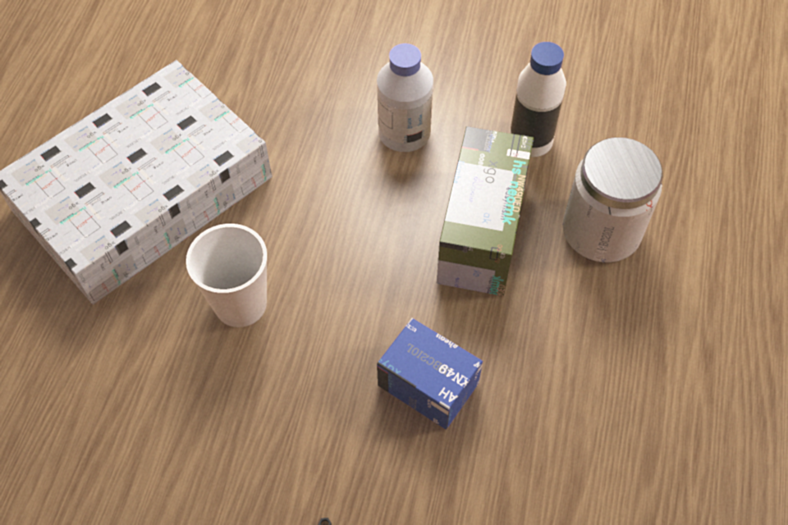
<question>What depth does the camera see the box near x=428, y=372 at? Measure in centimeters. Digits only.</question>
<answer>79.9</answer>
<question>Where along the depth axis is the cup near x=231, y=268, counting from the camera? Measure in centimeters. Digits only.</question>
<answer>87.7</answer>
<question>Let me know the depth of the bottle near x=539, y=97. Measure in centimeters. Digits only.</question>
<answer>89.7</answer>
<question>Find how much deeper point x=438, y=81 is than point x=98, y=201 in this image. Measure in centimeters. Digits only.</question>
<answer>14.9</answer>
